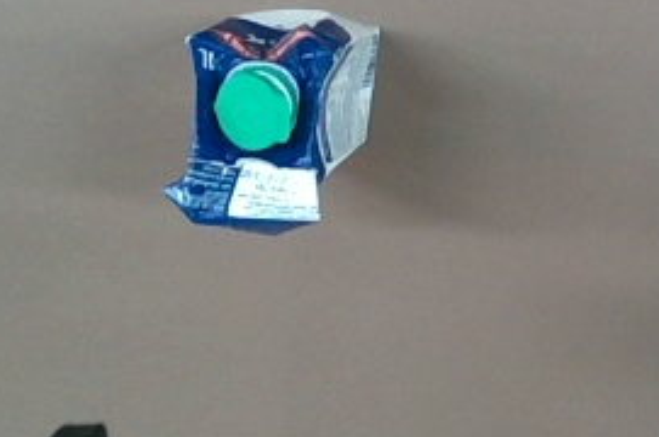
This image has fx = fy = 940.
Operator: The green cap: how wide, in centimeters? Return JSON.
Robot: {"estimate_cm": 3.2}
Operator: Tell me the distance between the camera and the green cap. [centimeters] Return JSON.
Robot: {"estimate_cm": 35.8}
